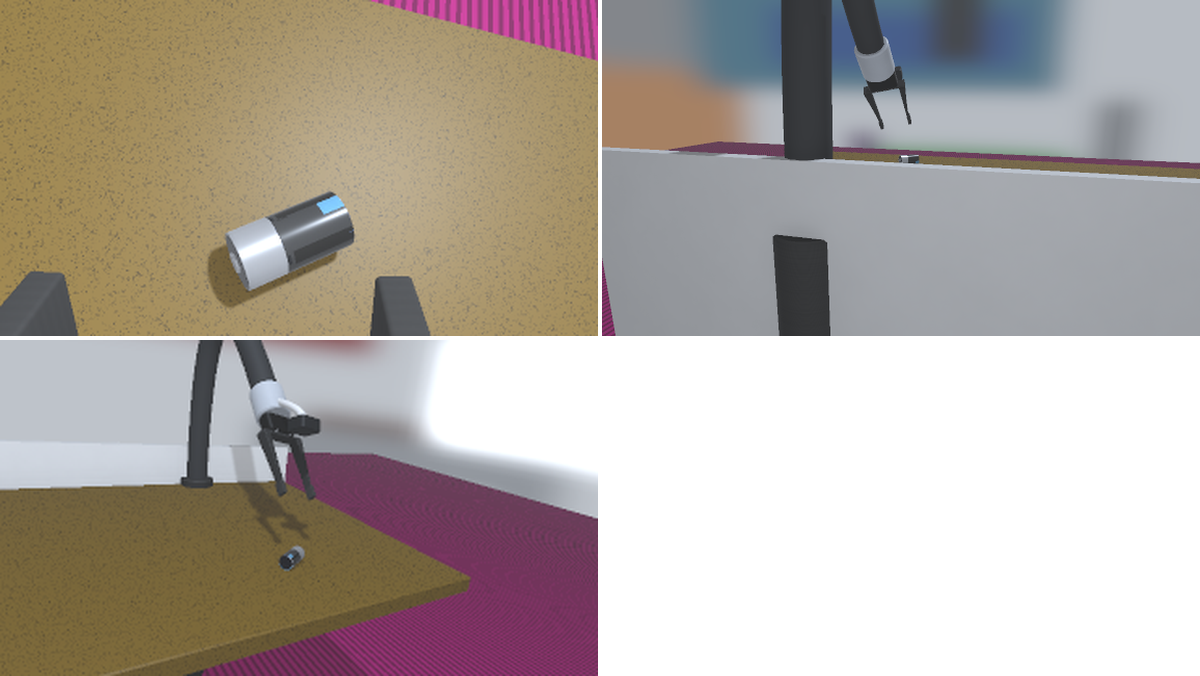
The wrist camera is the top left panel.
- line length the battery at (289, 240) to the spot at pixel (462, 146): 119 mm
- depth reading for the battery at (289, 240): 196 mm
- the spot at pixel (64, 255) distance from the spot at pixel (586, 262): 251 mm
- lens-to-spot at pixel (241, 184) distance: 228 mm
- distance between the spot at pixel (292, 118) and the spot at pixel (241, 184): 45 mm
- camera-to-spot at pixel (64, 255) distance: 201 mm
- estimated depth of the spot at pixel (462, 146): 260 mm
